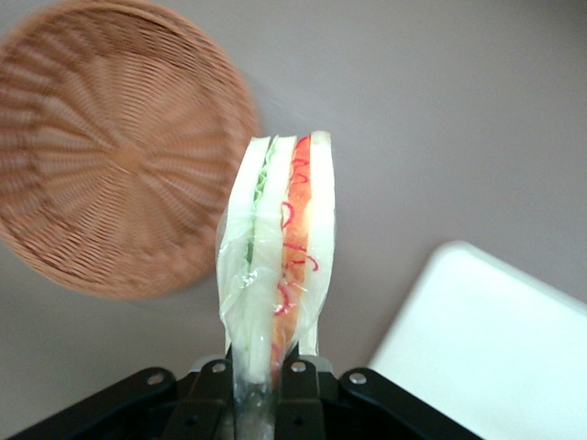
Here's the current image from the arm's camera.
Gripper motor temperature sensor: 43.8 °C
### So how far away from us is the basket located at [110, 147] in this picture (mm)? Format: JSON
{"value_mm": 386}

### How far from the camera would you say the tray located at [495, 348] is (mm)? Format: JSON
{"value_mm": 430}

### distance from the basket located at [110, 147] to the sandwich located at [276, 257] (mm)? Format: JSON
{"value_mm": 333}

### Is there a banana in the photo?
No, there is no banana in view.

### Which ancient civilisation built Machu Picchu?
The Inca

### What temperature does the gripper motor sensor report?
43.8 °C

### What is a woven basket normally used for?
It is normally used for holding or carrying things such as bread or fruit.

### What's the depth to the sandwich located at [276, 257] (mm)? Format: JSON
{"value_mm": 135}

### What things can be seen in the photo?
A wrapped sandwich, a round woven basket, a white flat object, a grey surface and black gripper fingers.

